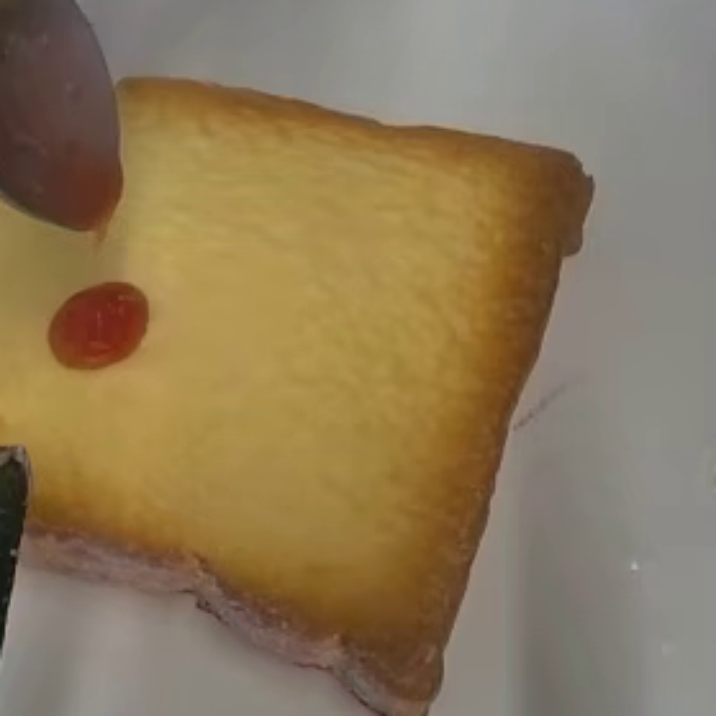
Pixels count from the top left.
(1) need width of the jam
Use centimeters.
Solution: 1.7 cm.
(2) Give me the depth of the jam.
1. 25.2 cm
2. 17.4 cm
Solution: 2
